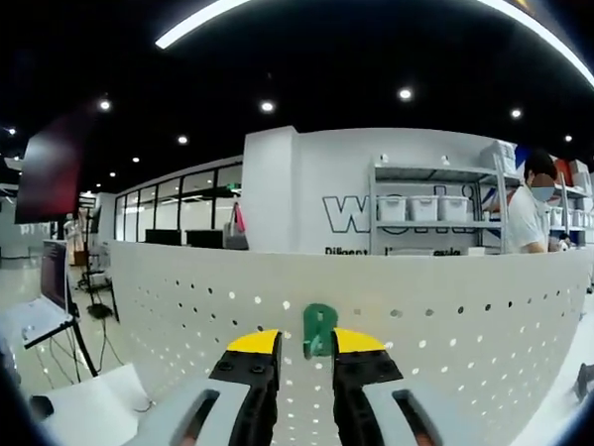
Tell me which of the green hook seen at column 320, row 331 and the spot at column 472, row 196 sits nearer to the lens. green hook seen at column 320, row 331
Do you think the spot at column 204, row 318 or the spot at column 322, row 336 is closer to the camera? spot at column 322, row 336
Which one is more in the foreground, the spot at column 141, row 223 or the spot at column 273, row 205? spot at column 273, row 205
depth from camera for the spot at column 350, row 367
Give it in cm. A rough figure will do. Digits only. 6
